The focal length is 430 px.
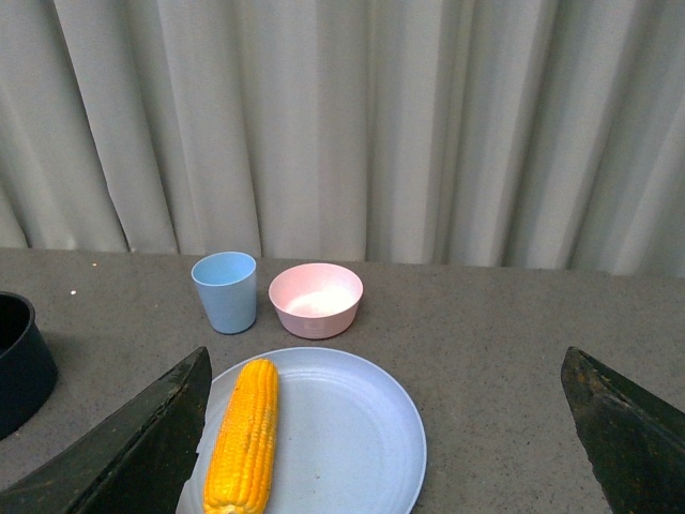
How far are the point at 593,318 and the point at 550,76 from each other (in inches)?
12.89

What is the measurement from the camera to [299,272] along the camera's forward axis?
22.96 inches

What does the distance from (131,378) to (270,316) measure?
0.583 feet

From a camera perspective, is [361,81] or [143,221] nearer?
[361,81]

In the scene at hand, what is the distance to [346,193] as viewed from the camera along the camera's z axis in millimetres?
635

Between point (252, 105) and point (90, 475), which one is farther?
point (252, 105)

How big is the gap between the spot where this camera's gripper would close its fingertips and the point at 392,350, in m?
0.42

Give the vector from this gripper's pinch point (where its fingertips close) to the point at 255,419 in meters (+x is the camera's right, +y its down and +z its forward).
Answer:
(-0.083, 0.112, 0.264)

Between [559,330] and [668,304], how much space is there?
183 millimetres

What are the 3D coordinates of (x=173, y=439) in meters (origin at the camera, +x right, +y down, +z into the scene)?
(-0.032, 0.034, 0.081)

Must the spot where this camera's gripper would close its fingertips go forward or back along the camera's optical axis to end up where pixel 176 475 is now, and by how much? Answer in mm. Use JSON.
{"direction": "back", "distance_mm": 17}

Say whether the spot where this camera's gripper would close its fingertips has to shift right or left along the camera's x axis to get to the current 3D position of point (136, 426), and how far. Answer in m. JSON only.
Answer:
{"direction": "left", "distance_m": 0.043}

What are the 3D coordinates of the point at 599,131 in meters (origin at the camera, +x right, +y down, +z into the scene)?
(0.343, -0.175, 0.565)

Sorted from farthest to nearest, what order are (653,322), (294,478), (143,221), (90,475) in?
(143,221) → (653,322) → (294,478) → (90,475)

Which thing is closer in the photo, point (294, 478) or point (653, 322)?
point (294, 478)

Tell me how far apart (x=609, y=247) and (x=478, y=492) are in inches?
18.70

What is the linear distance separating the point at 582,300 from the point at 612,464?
0.58 meters

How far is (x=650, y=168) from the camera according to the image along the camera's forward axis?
1.868ft

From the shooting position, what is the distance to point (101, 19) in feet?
1.70

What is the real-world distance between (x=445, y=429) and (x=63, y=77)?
656 millimetres

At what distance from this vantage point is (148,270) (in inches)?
26.18

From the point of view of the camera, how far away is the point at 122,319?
56.4cm

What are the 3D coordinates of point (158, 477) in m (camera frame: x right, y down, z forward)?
(-0.034, 0.039, 0.077)

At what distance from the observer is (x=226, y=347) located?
0.52m

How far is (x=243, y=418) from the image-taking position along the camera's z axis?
0.36m

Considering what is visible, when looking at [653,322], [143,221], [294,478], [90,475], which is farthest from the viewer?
[143,221]

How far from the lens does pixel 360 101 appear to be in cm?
57.7
